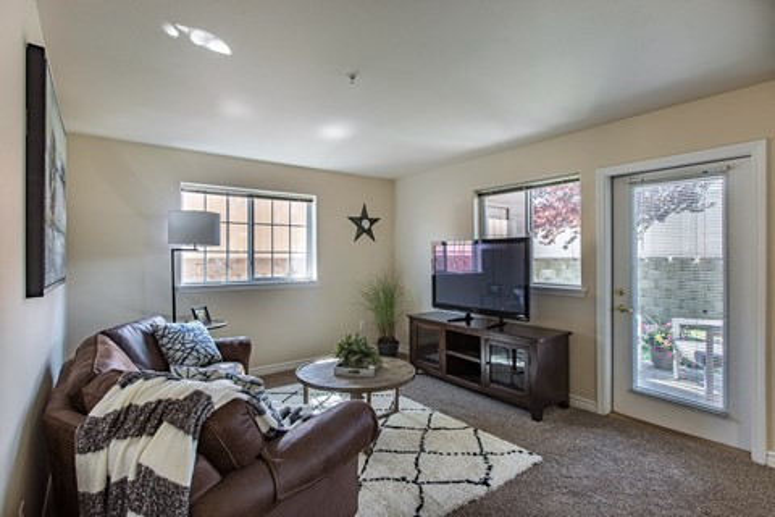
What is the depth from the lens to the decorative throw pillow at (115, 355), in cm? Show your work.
Edges: (93, 368), (138, 368)
Physical size across the view ≈ 22.0 cm
Size in the image = 138 - 93 = 45 px
Focal length ≈ 400 px
Distance = focal length × physical size / size in the image = 400 × 22.0 / 45 = 195.6 cm
